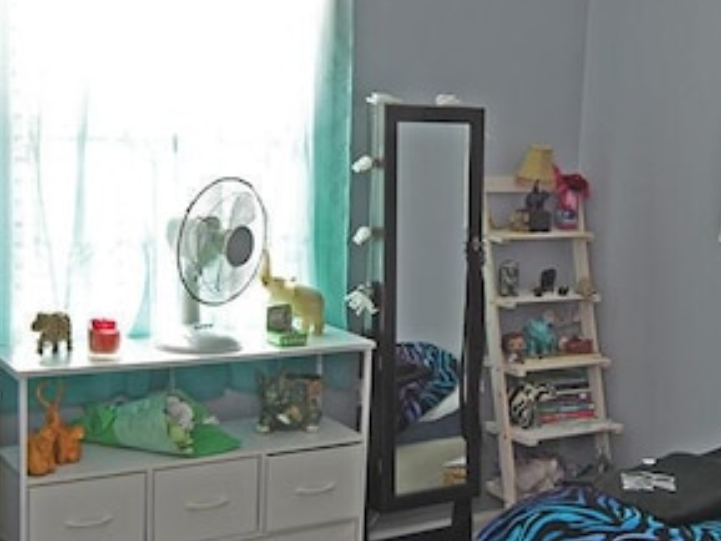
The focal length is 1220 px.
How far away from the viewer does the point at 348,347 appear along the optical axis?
141 inches

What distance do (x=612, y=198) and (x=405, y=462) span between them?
47.9 inches

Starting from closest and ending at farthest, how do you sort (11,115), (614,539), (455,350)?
(614,539), (11,115), (455,350)

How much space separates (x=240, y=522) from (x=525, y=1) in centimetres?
202

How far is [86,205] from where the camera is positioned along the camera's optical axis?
342 cm

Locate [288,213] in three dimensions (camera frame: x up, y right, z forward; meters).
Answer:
(0.18, -0.22, 3.76)

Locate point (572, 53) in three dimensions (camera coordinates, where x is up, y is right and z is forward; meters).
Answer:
(0.78, 0.76, 4.35)

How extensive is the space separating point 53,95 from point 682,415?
2248 mm

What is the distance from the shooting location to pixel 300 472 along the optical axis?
354 cm

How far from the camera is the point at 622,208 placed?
426 centimetres

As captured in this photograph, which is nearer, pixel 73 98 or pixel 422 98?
pixel 73 98

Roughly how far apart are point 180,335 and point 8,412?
1.72 ft

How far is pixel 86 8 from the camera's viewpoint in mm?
3354

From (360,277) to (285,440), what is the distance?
26.4 inches

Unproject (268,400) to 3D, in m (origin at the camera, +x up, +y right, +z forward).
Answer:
(-0.39, -0.27, 3.66)

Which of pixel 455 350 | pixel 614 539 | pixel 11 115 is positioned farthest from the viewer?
pixel 455 350

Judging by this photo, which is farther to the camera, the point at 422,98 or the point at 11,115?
the point at 422,98

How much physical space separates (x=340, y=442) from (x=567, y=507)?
0.85 meters

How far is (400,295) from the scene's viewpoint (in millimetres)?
3817

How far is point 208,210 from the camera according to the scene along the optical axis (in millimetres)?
3469

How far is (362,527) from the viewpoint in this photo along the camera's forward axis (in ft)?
12.1

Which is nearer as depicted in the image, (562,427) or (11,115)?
(11,115)

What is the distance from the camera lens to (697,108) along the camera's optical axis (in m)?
3.93
